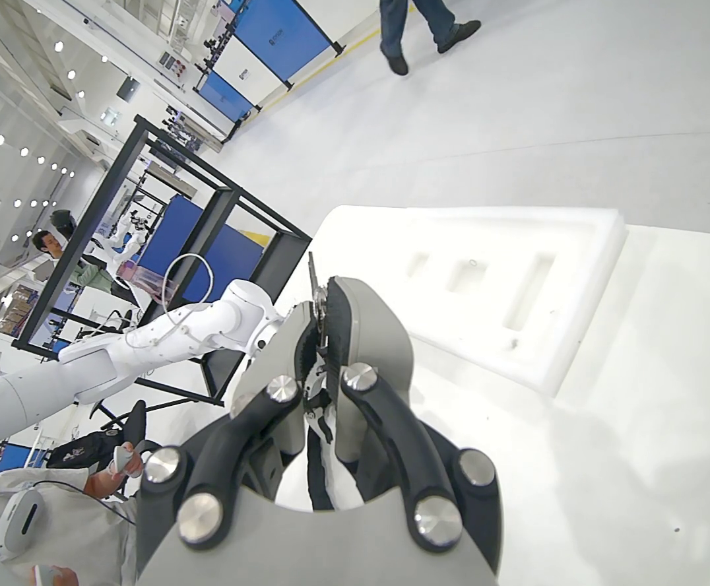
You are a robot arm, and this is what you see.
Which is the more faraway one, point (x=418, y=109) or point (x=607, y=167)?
Point (x=418, y=109)
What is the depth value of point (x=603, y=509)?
About 0.27 m
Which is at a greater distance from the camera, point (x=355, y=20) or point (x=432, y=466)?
Point (x=355, y=20)
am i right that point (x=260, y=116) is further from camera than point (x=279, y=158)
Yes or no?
Yes
